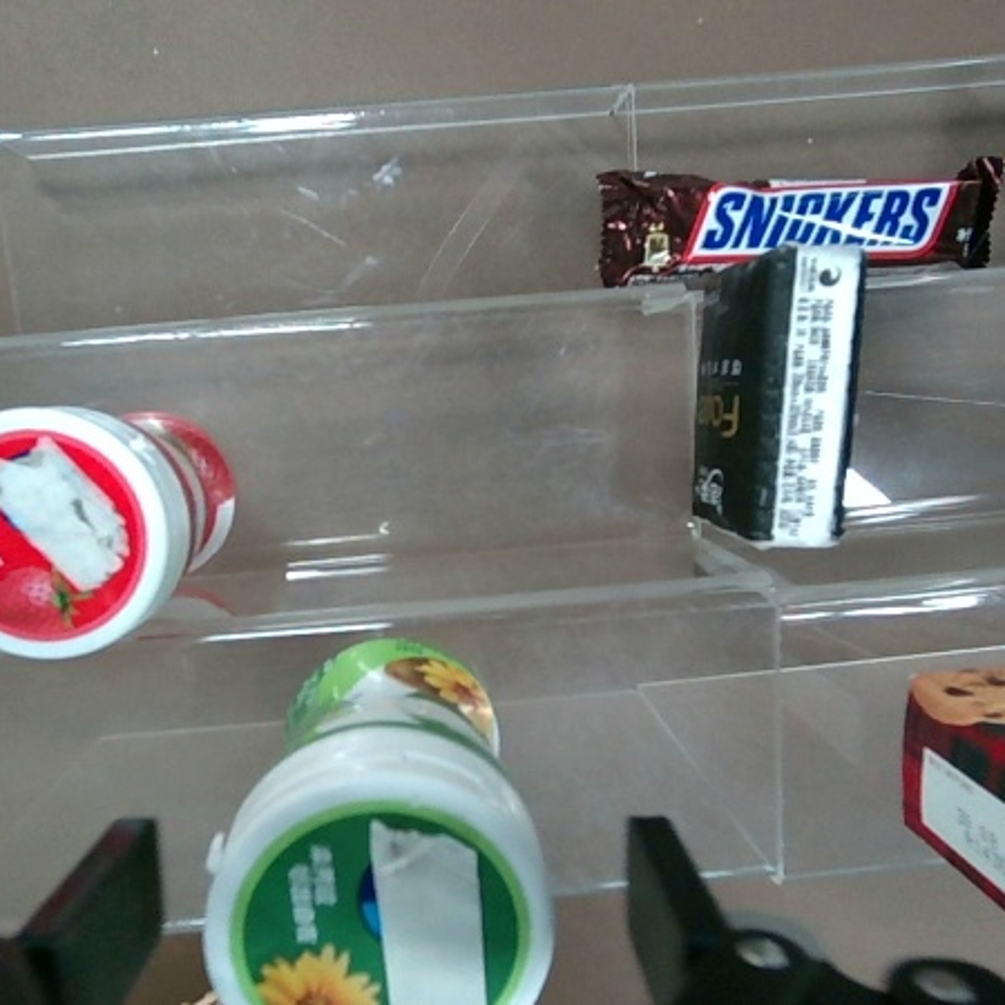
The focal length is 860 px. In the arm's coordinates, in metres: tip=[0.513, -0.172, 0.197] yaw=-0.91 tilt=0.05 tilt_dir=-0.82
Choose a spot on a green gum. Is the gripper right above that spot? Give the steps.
Green gum: pixel (385, 948)
Going straight down, the gripper lands at: (396, 833)
Gap right in the image ≈ -0.001 m
Gap up in the image ≈ -0.006 m
Image right, in the arm's axes = (cos(yaw), sin(yaw)) = (cos(-0.91), sin(-0.91)) = (0.614, -0.790)
Image up, in the arm's axes = (-sin(yaw), cos(yaw)) = (0.790, 0.614)
Move = gap right × image right + gap up × image up = -0.001 × (0.614, -0.790) + (-0.006) × (0.790, 0.614) = (-0.005, -0.003) m
Target = tip + move = (0.513, -0.172) + (-0.005, -0.003) = (0.508, -0.175) m
Distance to move = √((-0.005)² + (-0.003)²) = 0.006 m
Lined up (within 0.02 m)? 0.006 < 0.02, so yes
